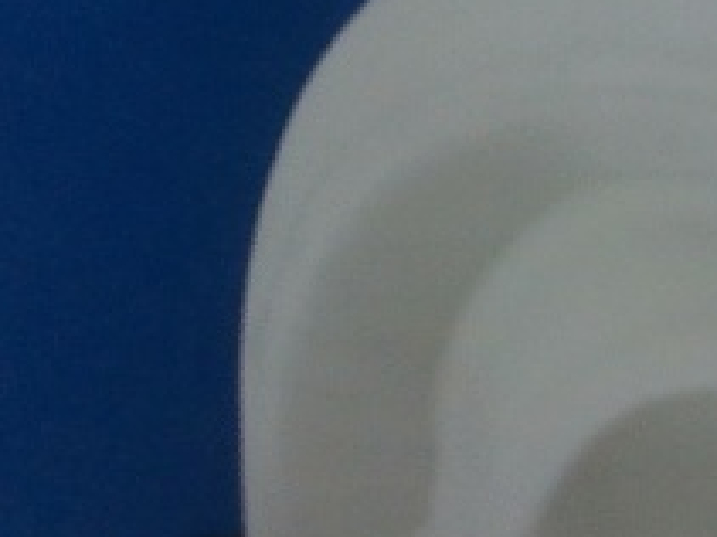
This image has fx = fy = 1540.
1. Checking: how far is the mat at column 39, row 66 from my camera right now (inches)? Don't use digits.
Five inches
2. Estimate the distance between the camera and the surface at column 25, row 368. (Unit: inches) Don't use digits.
Six inches
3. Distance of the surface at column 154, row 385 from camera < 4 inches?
Nope
